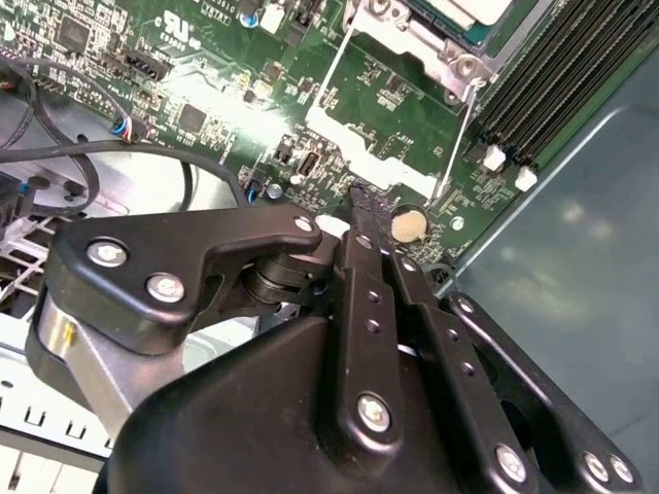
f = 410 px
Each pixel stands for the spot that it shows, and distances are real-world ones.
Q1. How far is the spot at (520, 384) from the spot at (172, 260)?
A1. 8.6cm

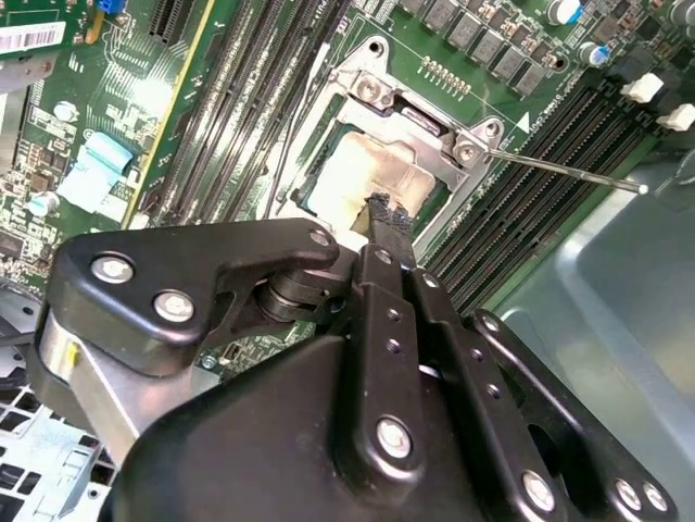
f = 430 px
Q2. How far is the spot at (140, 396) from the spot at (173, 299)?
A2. 1.6cm

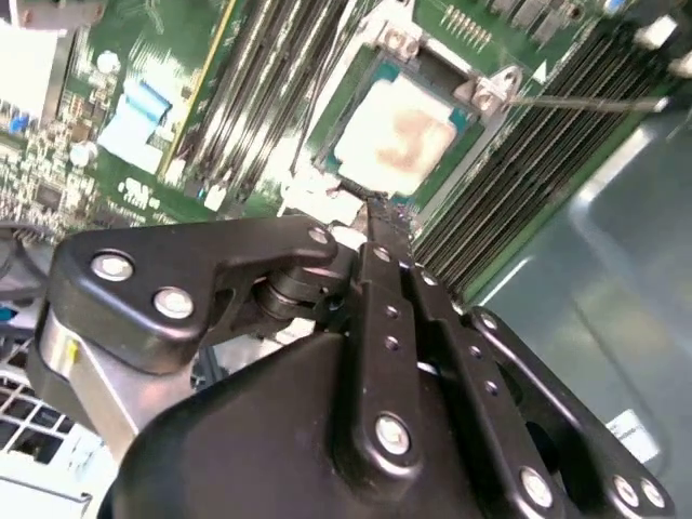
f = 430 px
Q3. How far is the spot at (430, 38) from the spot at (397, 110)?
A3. 3.1cm

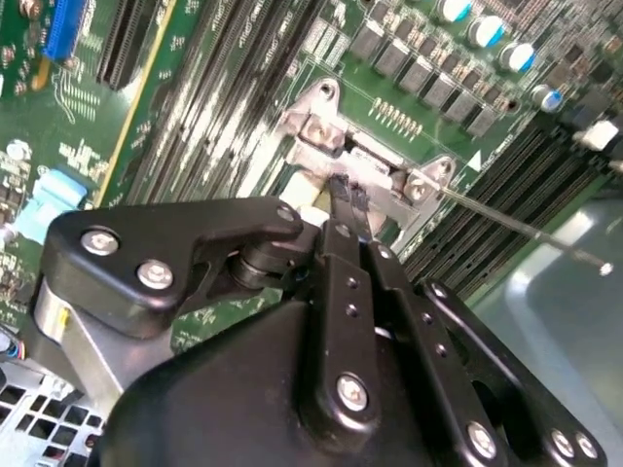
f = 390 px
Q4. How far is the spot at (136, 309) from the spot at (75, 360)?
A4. 1.8cm

